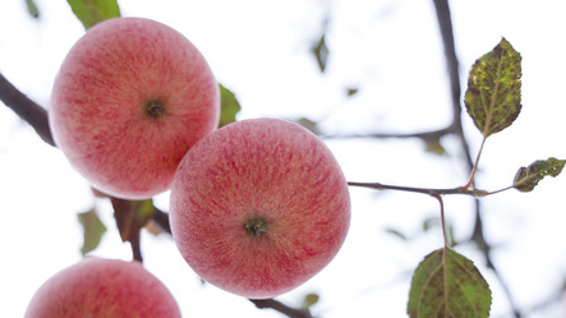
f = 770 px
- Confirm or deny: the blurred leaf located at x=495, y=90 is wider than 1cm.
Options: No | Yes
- Yes
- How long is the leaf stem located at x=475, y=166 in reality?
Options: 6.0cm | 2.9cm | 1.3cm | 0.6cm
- 2.9cm
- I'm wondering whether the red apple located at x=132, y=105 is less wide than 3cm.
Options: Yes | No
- No
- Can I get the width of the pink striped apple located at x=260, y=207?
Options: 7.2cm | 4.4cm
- 7.2cm
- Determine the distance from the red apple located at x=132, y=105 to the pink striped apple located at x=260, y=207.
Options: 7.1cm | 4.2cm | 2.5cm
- 7.1cm
